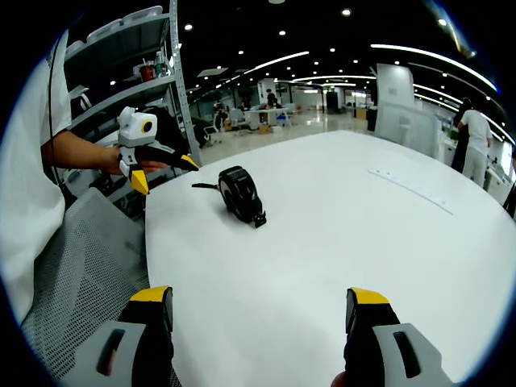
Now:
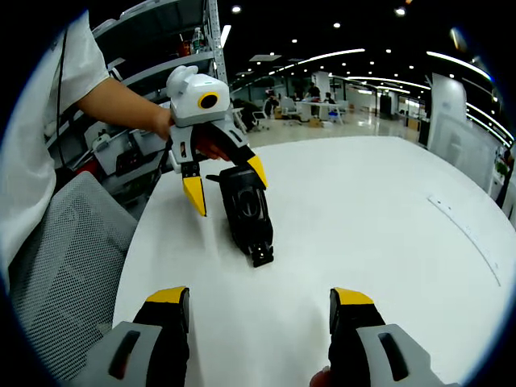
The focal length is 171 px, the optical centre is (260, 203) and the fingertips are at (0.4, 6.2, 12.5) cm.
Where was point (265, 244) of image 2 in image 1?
[259, 213]
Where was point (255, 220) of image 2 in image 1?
[250, 199]
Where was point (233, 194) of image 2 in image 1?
[235, 182]
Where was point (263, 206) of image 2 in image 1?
[254, 188]
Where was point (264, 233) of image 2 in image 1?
[258, 206]
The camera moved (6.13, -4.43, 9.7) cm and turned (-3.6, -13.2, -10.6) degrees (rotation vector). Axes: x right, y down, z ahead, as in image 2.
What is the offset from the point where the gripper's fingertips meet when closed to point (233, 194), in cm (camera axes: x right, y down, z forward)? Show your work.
Match in image 1: (235, 182)
Lens distortion: small
With the camera's turn undone = (235, 182) rotated by (3.6, 13.2, 10.6) degrees = (280, 170)
Parallax in x = 280 - 233 = 47 px
Pixels from centre = 280 - 260 = 20 px
Depth = (focal length * move right - pixels from centre * move ahead) / parallax = (171 * 6.13 - 20 * 9.7) / 47 = (1048.23 - 194) / 47 = 854.23 / 47 = 18.2 cm
Right of the camera = (x - centre x) * depth / focal length = (233 - 260) * 18.2 / 171 = -2.9 cm
Down from the camera = (y - centre y) * depth / focal length = (194 - 203) * 18.2 / 171 = -1.0 cm
Offset = (right, down, depth) - fingertips = (-2.9, -1.0, 18.2) - (0.4, 6.2, 12.5) = (-3.3, -7.2, 5.7) cm
Between the fingers? no
